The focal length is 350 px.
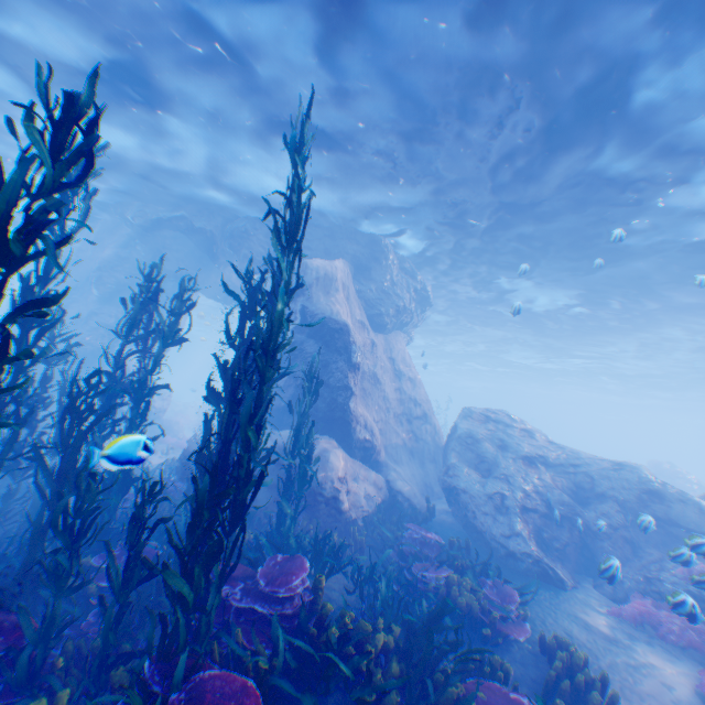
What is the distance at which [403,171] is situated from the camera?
40.1 ft

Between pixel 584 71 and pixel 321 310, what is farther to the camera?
pixel 321 310

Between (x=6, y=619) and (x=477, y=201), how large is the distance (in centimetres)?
1538

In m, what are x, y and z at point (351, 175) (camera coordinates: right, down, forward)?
(-0.02, -6.50, 12.96)

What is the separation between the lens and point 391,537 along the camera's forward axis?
9.78 metres

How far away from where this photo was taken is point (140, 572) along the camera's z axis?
4.41 m

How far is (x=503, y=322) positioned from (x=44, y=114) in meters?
27.4

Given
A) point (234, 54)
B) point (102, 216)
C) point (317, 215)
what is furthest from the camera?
point (102, 216)

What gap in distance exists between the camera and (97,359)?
21875 millimetres

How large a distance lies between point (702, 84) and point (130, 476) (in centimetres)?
1481

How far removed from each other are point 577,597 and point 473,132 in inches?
499

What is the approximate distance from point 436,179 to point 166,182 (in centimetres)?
1191

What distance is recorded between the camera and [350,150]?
38.3 feet

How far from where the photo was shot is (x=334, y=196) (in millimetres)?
14500

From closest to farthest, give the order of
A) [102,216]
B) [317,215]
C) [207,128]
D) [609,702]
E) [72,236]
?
[72,236]
[609,702]
[207,128]
[317,215]
[102,216]

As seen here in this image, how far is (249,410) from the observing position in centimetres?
451

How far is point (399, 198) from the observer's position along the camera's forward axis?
13828 millimetres

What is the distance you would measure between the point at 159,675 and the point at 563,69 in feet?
41.3

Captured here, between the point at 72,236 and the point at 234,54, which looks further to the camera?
the point at 234,54

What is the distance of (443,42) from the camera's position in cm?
782

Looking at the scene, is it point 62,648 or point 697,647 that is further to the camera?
point 697,647

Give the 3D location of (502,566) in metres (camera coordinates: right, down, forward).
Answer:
(4.04, 5.76, 9.48)

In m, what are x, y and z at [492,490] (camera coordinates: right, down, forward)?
(4.54, 4.47, 11.39)
